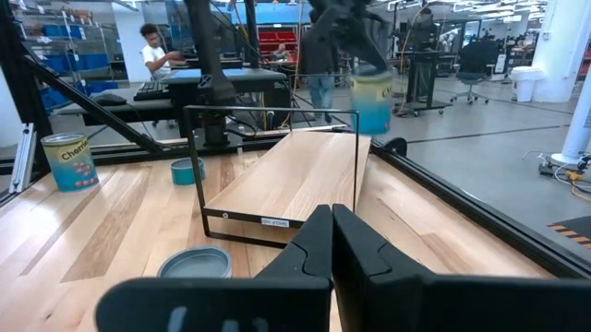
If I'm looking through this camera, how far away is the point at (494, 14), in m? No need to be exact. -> 4.1
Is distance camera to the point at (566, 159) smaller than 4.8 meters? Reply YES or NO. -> YES
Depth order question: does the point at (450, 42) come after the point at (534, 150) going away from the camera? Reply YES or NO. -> YES
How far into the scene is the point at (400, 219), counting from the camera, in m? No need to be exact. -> 0.5
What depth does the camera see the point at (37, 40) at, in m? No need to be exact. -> 3.3
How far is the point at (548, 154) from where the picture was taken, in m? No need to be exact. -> 2.8
